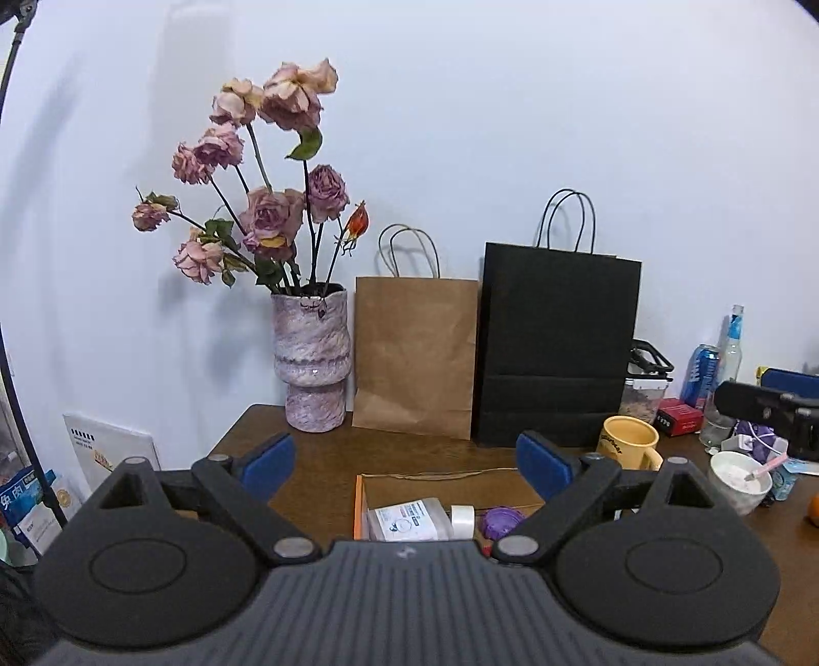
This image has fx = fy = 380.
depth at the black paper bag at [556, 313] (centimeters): 55.5
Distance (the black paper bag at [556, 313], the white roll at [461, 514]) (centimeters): 33.0
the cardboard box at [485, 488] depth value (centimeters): 44.7
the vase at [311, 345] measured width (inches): 5.0
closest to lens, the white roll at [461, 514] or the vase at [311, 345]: white roll
